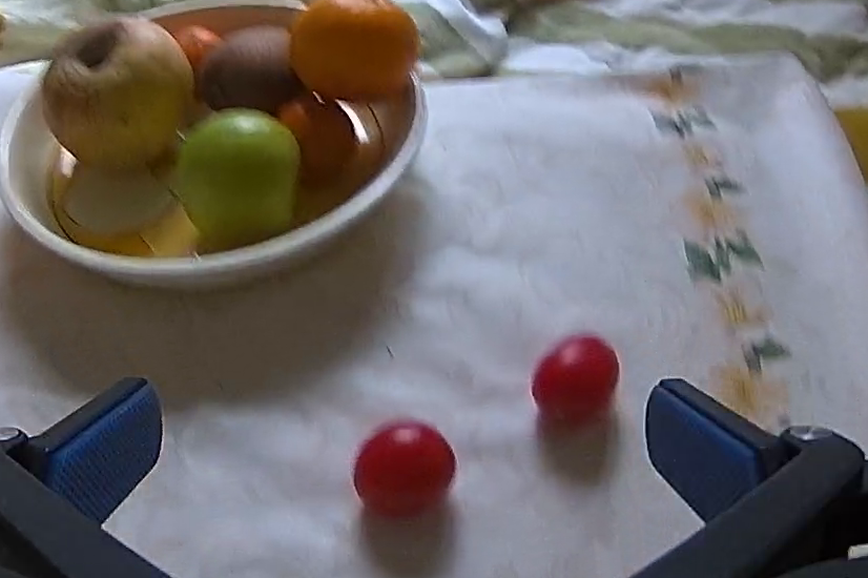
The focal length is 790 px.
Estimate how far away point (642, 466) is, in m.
0.252
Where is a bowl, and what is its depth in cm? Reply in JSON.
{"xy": [33, 169], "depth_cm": 33.3}
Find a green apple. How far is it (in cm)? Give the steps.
Pixel: (238, 165)
Edges: (176, 171), (297, 186)
Size in pixels = √((297 − 176)² + (186 − 171)²) = 122 px
Real size ≈ 4.9 cm
Depth = focal length × real size / size in pixels = 790 × 4.9 / 122 = 31.7 cm
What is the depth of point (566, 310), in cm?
30.2
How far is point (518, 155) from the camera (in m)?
0.370
